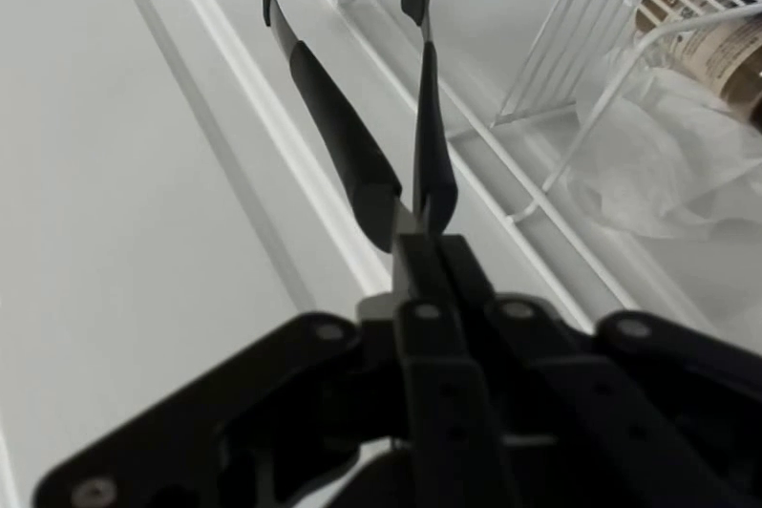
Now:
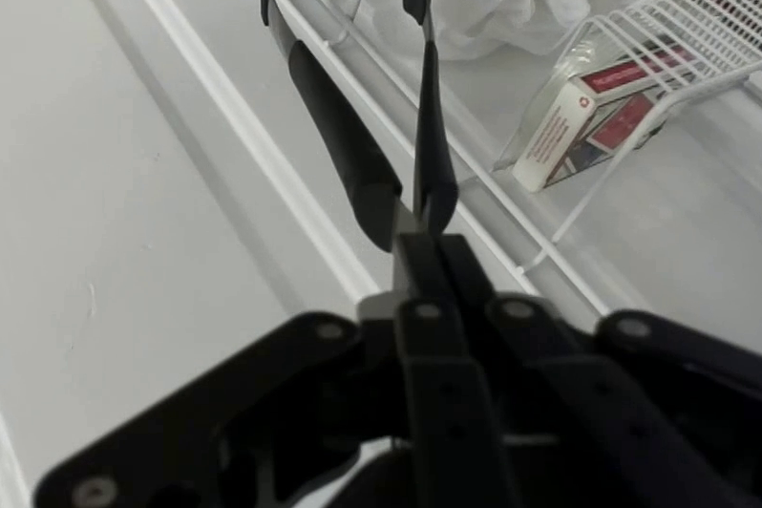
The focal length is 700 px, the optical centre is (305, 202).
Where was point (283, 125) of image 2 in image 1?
hidden
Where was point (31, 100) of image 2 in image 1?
[146, 316]
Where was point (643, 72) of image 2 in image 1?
out of view
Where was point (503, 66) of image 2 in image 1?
[736, 239]
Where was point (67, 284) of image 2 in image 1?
out of view
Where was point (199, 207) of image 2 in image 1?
hidden
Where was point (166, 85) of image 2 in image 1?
[310, 284]
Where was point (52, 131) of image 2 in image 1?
[170, 365]
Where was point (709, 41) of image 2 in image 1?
out of view
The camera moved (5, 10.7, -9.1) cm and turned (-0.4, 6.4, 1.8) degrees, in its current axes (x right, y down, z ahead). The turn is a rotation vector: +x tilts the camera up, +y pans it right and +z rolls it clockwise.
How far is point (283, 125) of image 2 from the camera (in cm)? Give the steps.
In image 1: hidden, so can't triangulate
Depth by eye ~ 41.4 cm
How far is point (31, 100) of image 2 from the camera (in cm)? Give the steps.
In image 1: (146, 316)
Lens distortion: small
Without the rotation = (146, 316) rotated by (0.4, -6.4, -1.8) degrees = (65, 321)
Shift in y = 321 - 100 = 221 px
Pixels from centre = 321 - 202 = 119 px
Depth = (focal length * move down - pixels from centre * move ahead) / shift = (700 * 10.7 - 119 * (-9.1)) / 221 = (7490 - (-1082.9)) / 221 = 8572.9 / 221 = 38.8 cm
